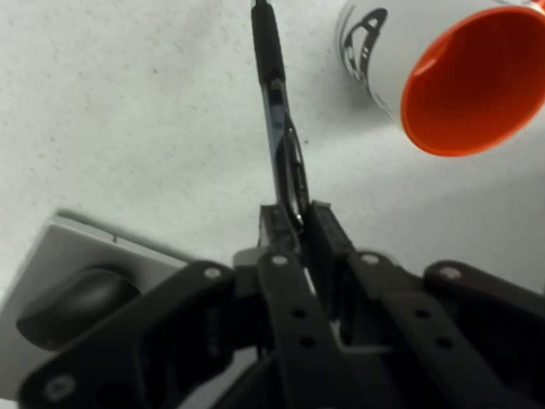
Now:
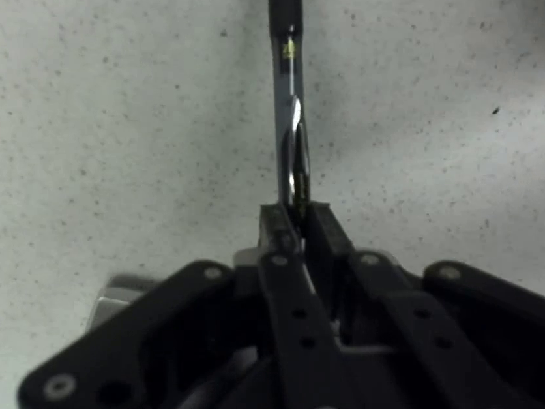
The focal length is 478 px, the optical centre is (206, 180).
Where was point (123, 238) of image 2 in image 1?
[70, 185]
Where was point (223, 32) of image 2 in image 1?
[155, 71]
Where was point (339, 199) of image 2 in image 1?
[212, 180]
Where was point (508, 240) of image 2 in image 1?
hidden
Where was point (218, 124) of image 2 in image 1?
[144, 122]
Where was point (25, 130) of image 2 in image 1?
[19, 106]
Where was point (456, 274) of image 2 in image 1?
on the gripper
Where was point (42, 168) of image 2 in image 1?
[25, 132]
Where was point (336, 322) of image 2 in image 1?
on the gripper
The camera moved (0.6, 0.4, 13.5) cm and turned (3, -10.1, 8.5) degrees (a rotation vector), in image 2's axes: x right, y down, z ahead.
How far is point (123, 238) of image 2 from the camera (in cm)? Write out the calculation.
Match in image 1: (70, 185)
Lens distortion: small
Without the rotation = (70, 185) rotated by (-3, 10.1, -8.5) degrees = (161, 223)
Parallax in x = 161 - 123 = 38 px
Pixels from centre = 161 - 206 = -45 px
Depth = (focal length × move right - pixels from centre × move ahead) / parallax = (478 × 0.6 - (-45) × 13.5) / 38 = (286.8 - (-607.5)) / 38 = 894.3 / 38 = 23.5 cm
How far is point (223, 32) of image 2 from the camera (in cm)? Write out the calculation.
Match in image 1: (155, 71)
Lens distortion: small
Without the rotation = (155, 71) rotated by (-3, 10.1, -8.5) degrees = (226, 100)
Parallax in y = 100 - 32 = 68 px
Pixels from centre = 100 - 180 = -80 px
Depth = (focal length × move down - pixels from centre × move ahead) / parallax = (478 × 0.4 - (-80) × 13.5) / 68 = (191.2 - (-1080)) / 68 = 1271.2 / 68 = 18.7 cm
